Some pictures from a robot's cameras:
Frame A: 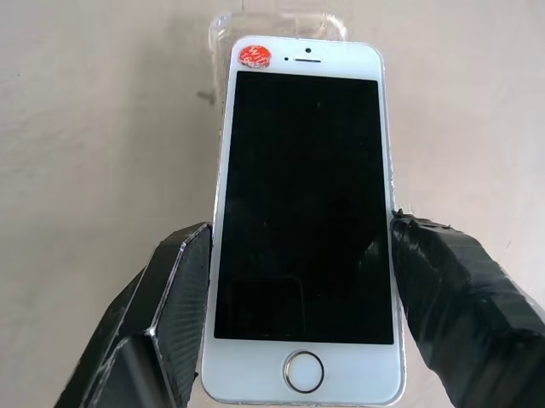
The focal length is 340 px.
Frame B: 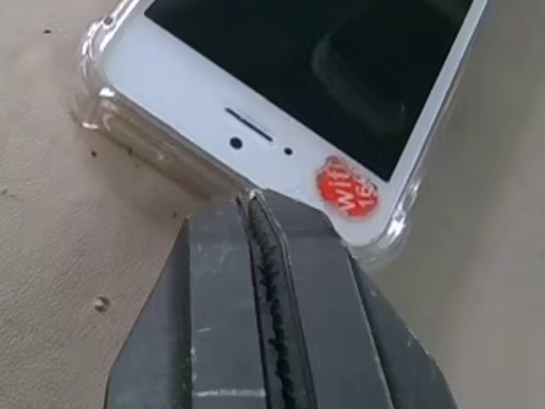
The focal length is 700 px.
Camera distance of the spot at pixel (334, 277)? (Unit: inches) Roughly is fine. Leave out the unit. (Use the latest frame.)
3
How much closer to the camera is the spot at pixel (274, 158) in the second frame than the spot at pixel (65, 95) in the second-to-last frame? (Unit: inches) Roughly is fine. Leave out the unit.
1
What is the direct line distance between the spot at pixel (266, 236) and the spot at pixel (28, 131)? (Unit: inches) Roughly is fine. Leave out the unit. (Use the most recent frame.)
2
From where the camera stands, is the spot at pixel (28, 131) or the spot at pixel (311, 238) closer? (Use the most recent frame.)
spot at pixel (311, 238)
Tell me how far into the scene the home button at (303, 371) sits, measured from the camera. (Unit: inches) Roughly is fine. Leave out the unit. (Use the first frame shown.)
3
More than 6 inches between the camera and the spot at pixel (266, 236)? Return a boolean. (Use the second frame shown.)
False
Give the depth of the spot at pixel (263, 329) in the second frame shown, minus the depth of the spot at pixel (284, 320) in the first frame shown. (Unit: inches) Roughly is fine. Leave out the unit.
-1
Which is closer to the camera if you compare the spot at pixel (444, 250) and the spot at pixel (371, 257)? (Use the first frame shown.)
spot at pixel (444, 250)
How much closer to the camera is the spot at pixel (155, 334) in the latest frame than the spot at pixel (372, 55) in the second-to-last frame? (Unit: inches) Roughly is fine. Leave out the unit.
2
